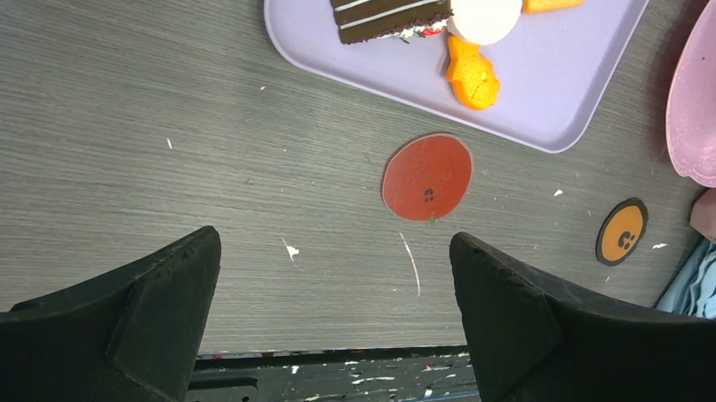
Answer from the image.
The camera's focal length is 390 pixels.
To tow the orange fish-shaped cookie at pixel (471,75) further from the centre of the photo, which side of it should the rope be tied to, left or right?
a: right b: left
a

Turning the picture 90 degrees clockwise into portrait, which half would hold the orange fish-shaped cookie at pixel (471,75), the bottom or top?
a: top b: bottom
b

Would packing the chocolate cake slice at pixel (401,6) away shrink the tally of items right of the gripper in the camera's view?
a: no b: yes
b

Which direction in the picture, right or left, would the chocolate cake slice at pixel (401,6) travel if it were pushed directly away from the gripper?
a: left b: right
b

